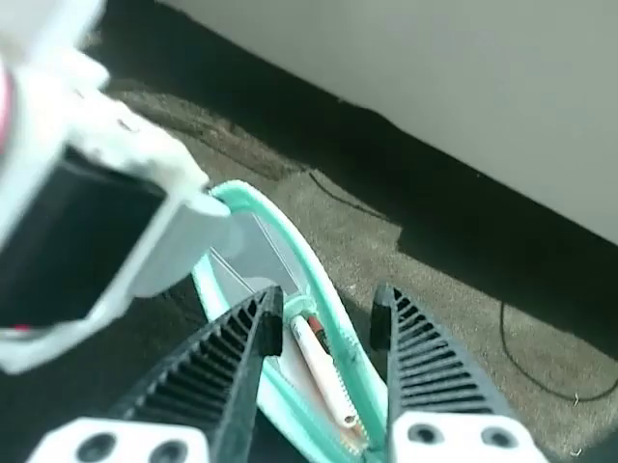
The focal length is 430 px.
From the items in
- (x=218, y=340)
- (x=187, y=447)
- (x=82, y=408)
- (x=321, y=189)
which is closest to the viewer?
(x=187, y=447)

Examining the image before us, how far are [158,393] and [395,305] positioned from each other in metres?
0.060

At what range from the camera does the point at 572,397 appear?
1.081 ft

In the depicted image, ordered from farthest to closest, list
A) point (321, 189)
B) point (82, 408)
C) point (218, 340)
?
point (321, 189) → point (82, 408) → point (218, 340)

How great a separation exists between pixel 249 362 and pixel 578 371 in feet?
1.090

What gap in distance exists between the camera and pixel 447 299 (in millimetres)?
375

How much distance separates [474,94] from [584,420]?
0.281 m

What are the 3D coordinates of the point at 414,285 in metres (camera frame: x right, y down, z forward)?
(0.081, 0.047, 0.382)

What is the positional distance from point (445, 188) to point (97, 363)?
1.151 feet

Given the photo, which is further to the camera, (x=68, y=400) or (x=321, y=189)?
(x=321, y=189)

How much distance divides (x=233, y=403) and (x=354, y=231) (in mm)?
332

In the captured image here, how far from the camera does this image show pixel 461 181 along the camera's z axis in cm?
45.0

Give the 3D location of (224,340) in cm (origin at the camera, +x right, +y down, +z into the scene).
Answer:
(-2.4, 2.7, 10.7)

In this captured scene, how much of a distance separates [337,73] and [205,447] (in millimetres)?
489

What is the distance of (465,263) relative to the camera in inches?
15.60

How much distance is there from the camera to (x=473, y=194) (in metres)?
0.440

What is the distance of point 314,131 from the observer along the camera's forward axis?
49.2cm

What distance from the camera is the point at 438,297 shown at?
37.6cm

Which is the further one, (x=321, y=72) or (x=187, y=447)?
(x=321, y=72)

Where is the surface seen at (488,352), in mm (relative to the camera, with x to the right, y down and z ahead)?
(132, 96, 348)

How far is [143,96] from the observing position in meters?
0.522

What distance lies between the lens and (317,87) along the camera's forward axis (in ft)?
1.765

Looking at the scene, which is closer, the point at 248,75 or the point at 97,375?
the point at 97,375
